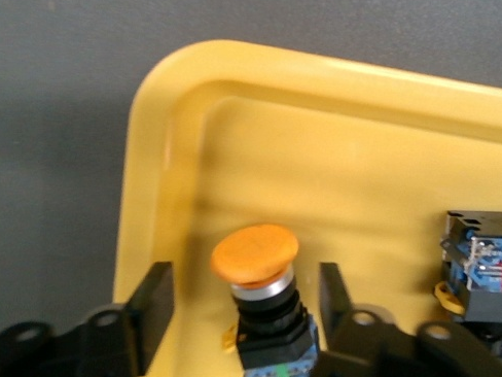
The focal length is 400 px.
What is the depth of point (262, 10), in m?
0.17
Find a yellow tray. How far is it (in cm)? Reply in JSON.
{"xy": [355, 155], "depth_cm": 18.3}
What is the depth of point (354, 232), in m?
0.19
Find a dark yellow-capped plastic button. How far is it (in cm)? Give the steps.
Position in the image: (254, 255)
Endpoints: (212, 270), (298, 242)
Apparent span = √((298 − 212)² + (270 − 242)²) = 90 px
True span ≈ 3.9 cm
Depth = focal length × true span / apparent span = 400 × 3.9 / 90 = 17.3 cm
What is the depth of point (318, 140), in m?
0.18
